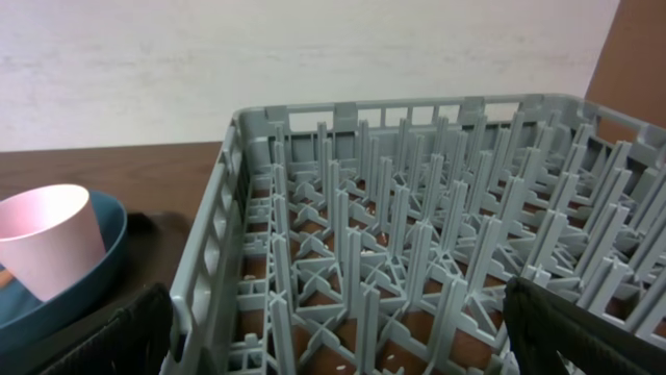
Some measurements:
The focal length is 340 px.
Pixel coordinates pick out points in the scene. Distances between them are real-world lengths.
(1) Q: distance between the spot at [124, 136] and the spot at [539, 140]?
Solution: 64.6 cm
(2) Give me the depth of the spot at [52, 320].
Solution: 24.7 cm
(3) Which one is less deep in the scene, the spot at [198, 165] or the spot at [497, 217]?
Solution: the spot at [497, 217]
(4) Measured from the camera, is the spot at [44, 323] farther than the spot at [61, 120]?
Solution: no
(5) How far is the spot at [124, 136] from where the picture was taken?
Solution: 57.5 cm
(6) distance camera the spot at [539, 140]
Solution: 44.7 cm
